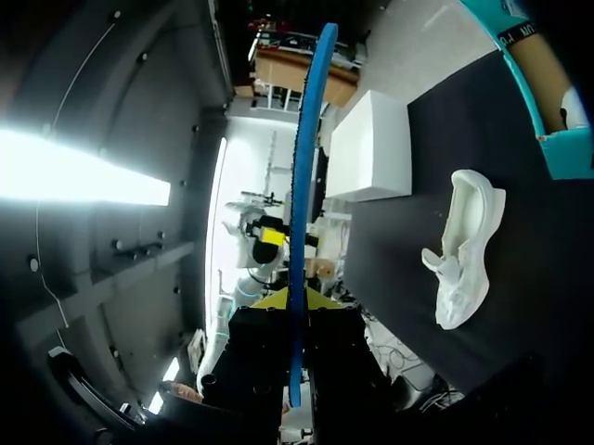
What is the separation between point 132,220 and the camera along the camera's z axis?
241.4 cm

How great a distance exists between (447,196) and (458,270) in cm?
21.2

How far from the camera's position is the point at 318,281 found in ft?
8.532

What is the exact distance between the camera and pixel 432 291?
14.04 inches

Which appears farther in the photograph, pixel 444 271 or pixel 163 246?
pixel 163 246

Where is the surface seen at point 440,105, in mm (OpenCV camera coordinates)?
(368, -295, 347)

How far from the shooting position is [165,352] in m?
3.085

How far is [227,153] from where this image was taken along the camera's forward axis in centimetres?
479.9

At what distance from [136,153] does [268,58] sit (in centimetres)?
265.8

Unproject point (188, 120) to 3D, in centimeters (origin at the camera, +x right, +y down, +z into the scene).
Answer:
(-269.5, -240.3, 384.8)

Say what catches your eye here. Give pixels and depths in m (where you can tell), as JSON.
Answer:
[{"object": "insole", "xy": [305, 185]}, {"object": "shoe", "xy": [464, 245], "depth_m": 0.206}]

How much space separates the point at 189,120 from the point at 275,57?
8.970ft

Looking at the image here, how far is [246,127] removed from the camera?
4826mm

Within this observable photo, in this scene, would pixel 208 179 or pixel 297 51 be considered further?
pixel 208 179

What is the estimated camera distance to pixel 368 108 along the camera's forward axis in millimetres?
472

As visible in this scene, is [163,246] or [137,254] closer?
[137,254]

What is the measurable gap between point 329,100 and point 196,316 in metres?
6.489

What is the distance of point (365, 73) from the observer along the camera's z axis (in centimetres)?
236.3
